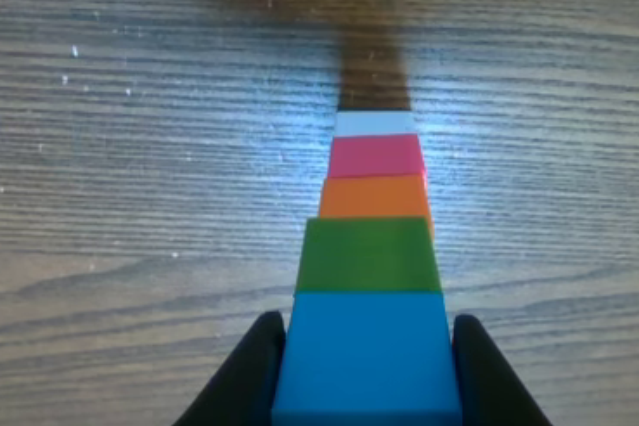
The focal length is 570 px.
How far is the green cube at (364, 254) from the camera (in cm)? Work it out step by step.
Real size ~ 2.4 cm
Opposite edges: (302, 254), (433, 254)
Size in pixels = 433 - 302 = 131 px
Distance from the camera = focal length * real size / size in pixels = 570 * 2.4 / 131 = 10.4 cm
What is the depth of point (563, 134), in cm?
19.9
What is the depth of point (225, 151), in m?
0.20
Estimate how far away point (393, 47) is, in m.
0.18
